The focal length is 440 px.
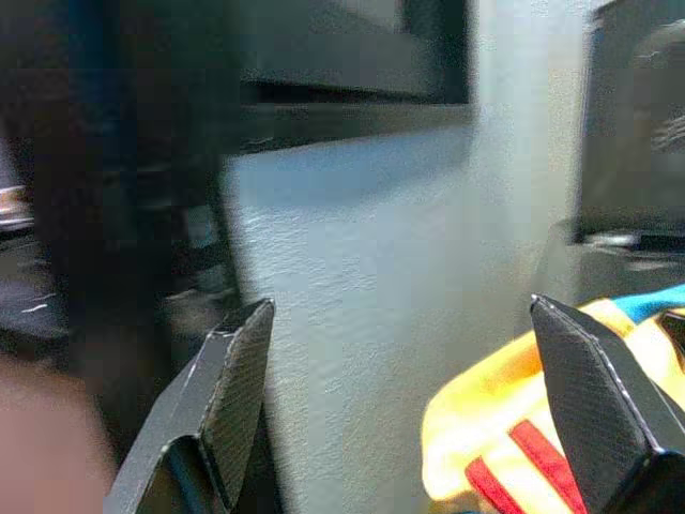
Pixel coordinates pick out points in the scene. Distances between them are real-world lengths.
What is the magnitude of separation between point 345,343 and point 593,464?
12.54 inches

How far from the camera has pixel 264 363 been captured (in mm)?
99

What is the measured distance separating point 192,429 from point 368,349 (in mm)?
372

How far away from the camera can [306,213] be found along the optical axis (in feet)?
1.034

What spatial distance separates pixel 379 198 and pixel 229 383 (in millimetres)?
352

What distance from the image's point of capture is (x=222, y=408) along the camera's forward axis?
74mm

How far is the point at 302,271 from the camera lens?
320mm

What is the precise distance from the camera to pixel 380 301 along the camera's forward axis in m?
0.440

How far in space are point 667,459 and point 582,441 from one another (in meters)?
0.019

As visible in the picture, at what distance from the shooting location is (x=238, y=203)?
0.246 meters

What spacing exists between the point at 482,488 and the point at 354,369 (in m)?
0.242

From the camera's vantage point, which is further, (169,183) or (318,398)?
(318,398)

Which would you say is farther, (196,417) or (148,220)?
(148,220)

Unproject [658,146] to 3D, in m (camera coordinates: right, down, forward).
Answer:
(0.352, -0.128, 0.491)

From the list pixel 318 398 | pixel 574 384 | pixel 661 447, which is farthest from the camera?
pixel 318 398

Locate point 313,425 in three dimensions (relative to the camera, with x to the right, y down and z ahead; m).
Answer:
(-0.029, 0.140, 0.364)

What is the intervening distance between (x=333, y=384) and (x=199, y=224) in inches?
8.32

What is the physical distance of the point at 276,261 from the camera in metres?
0.287

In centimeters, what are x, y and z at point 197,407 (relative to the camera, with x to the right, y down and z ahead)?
(-2.4, 2.4, 7.1)

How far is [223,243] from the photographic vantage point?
0.790 ft

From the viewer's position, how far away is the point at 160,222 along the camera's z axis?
0.223m

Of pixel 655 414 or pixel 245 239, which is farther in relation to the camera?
pixel 245 239

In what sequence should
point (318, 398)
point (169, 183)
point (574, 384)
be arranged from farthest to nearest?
point (318, 398), point (169, 183), point (574, 384)
